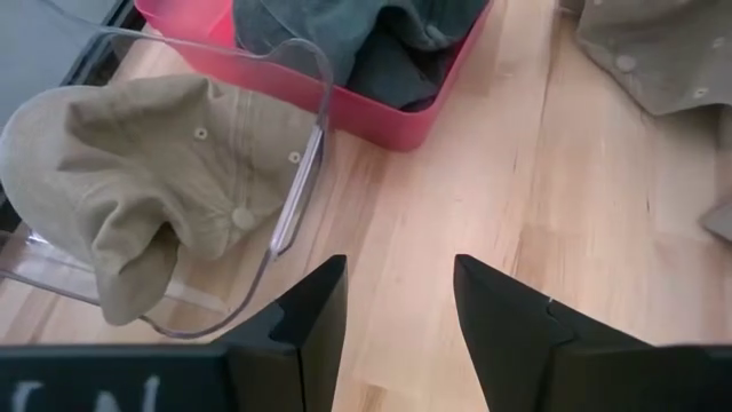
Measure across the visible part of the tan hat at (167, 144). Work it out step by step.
Actual size: about 13.6 cm
Edge pixels: (48, 239), (238, 88)
Size in pixels = sqrt((238 - 48)^2 + (239 - 88)^2) = 243 px
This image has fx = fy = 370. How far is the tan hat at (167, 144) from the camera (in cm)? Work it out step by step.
Depth = focal length * actual size / size in pixels = 370 * 13.6 / 243 = 20.7 cm
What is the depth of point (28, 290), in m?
0.281
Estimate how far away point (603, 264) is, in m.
0.267
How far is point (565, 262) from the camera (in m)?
0.269
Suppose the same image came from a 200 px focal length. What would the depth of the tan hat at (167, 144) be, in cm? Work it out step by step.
Depth = focal length * actual size / size in pixels = 200 * 13.6 / 243 = 11.2 cm
